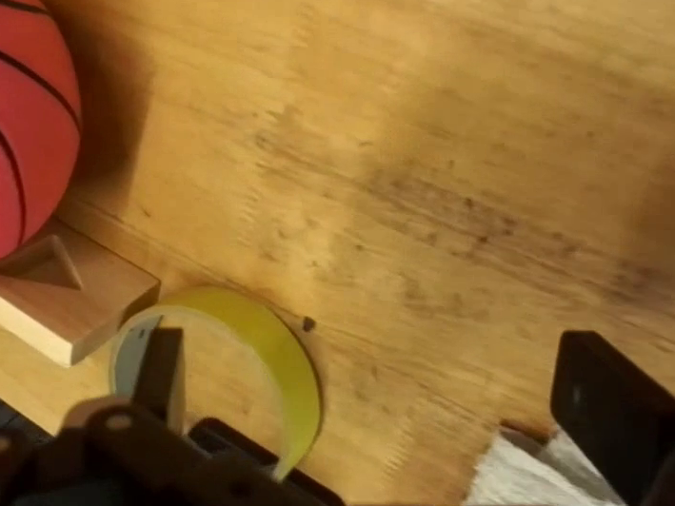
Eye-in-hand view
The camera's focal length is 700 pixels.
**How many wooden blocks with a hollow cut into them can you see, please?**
Just one

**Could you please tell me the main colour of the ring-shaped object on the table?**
The ring-shaped object is mainly yellow.

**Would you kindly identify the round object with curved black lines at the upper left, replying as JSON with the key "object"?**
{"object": "basketball"}

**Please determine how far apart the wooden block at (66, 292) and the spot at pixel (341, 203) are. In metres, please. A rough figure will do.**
0.11

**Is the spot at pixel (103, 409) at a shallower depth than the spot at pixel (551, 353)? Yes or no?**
Yes.

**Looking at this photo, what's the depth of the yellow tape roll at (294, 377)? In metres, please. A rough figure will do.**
0.25

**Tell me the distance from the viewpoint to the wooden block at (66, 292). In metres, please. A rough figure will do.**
0.25

